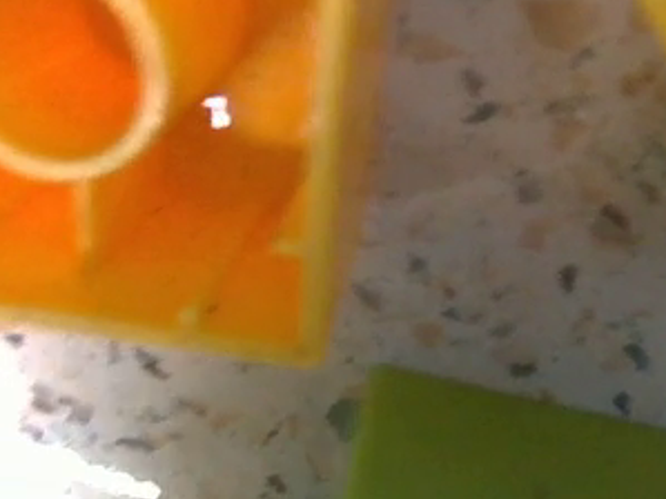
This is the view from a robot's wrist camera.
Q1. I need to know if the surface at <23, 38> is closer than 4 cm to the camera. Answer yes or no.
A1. No.

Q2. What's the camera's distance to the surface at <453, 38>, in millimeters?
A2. Roughly 65 mm.

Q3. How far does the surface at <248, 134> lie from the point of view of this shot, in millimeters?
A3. Close to 69 mm.

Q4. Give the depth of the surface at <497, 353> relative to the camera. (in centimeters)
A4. Estimated at 7.6 cm.

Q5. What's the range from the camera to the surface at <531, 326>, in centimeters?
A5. The depth is 7.4 cm.

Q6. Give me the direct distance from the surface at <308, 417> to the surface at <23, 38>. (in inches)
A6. Best guess: 1.7 in.

